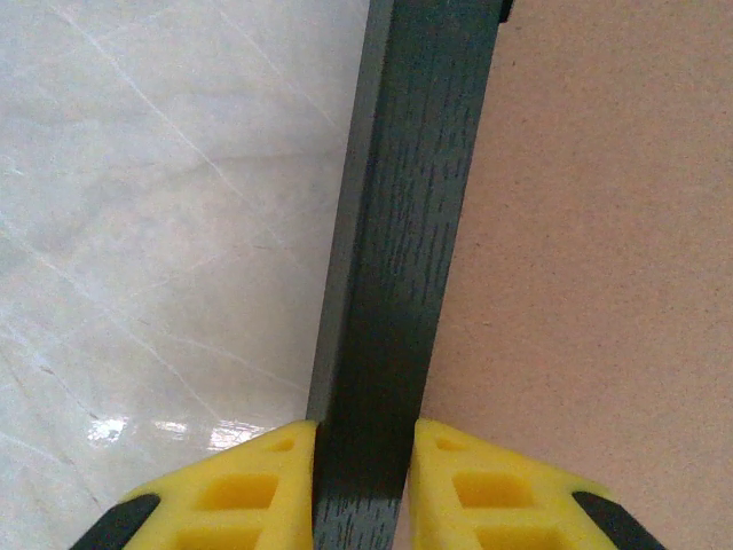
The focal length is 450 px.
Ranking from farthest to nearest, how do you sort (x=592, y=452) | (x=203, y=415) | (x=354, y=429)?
(x=592, y=452)
(x=203, y=415)
(x=354, y=429)

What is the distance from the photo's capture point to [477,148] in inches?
4.17

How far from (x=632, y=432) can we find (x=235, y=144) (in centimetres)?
13.7

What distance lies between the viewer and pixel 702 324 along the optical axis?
0.13 m

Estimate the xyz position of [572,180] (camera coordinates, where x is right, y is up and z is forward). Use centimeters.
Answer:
(5.3, 2.4, 11.2)

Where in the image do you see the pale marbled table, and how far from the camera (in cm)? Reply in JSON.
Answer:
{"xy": [160, 229], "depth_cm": 9.4}

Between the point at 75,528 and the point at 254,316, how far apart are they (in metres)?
0.07

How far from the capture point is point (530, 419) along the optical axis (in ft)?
0.41

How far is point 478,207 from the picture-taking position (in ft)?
0.36

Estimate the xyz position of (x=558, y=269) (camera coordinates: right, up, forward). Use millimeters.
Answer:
(52, 2, 117)

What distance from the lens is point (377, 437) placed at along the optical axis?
0.09 m

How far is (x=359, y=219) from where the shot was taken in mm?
76

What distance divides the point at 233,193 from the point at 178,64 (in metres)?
0.03

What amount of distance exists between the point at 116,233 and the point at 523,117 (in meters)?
0.10

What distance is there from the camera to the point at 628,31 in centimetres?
10.6

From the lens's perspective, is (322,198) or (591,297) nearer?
(322,198)

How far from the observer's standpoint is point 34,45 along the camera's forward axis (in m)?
0.08

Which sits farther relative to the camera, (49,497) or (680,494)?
(680,494)
